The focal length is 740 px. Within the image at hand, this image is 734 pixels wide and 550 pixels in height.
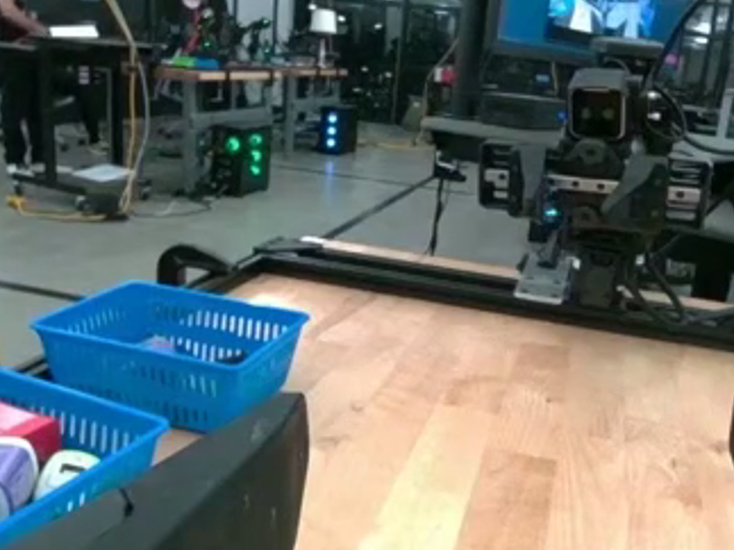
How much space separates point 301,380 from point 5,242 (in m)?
3.24

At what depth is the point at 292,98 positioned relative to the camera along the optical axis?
489.8 centimetres

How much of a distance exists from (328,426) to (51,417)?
0.17m

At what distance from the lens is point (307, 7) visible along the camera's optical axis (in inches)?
194.99

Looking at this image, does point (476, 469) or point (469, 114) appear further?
point (469, 114)

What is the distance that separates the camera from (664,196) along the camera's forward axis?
531mm

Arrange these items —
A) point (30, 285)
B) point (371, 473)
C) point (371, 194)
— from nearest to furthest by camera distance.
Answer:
point (371, 473), point (30, 285), point (371, 194)

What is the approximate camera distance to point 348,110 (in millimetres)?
4952

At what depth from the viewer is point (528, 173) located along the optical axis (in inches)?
22.99

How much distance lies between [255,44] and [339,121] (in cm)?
70.9

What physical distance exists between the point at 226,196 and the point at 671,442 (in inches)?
160.07

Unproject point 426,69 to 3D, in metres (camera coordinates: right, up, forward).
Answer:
(0.406, 1.366, 4.902)

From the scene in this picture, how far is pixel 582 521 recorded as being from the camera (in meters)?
0.41

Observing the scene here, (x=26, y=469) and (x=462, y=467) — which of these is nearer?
(x=26, y=469)

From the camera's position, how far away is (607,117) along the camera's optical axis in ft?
1.84

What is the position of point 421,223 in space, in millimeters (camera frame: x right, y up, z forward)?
(281, 253, 3659)

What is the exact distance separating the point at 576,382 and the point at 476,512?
221 millimetres

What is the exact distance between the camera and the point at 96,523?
0.07m

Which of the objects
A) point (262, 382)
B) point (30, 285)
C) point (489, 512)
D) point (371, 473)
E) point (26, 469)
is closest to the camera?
point (26, 469)

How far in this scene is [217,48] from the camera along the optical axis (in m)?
4.50

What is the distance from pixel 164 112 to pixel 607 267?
3987 mm

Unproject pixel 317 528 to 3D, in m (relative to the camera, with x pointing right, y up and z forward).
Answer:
(-0.026, -0.136, 0.396)

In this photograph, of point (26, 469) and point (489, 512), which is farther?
point (489, 512)
